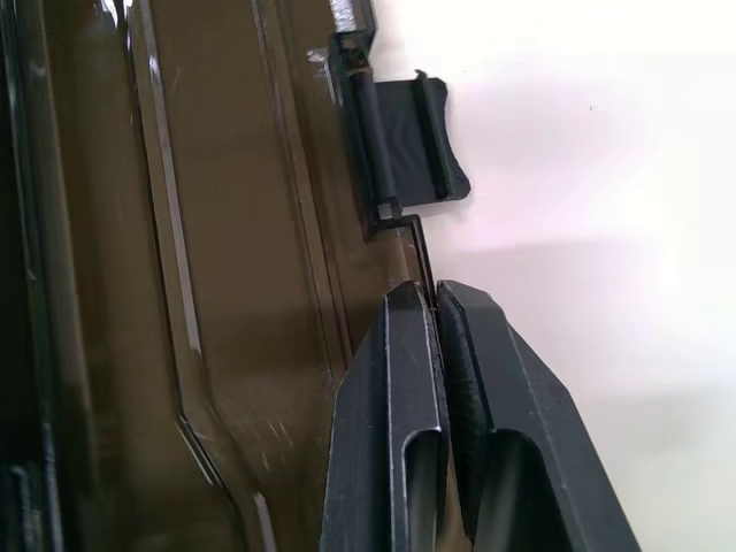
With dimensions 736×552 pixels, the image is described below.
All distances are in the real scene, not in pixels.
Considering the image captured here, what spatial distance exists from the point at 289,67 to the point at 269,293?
2.30 inches

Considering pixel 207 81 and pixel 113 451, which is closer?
pixel 113 451

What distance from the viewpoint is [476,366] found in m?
0.067

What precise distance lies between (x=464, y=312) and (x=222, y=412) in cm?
5.5

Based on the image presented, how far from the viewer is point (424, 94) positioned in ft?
0.368

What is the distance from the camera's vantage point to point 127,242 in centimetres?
9.9

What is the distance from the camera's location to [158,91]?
0.109 metres

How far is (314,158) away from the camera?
0.111 meters

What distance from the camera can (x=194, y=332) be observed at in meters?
0.098

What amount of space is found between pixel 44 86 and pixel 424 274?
0.097 metres

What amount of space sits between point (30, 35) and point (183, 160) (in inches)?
1.83

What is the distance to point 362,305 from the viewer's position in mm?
105

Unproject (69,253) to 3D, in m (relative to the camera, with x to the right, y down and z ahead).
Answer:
(-0.062, -0.005, 0.095)

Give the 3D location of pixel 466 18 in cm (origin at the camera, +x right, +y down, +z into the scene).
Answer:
(3.1, -7.7, 13.5)

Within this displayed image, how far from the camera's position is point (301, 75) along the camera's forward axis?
0.375 feet

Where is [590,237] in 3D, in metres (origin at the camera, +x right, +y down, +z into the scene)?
(0.064, -0.011, 0.127)

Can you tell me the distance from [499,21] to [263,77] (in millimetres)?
76

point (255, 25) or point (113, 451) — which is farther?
point (255, 25)

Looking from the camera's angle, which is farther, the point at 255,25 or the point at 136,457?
the point at 255,25

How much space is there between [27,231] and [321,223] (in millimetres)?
62

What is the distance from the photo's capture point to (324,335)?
10.3cm
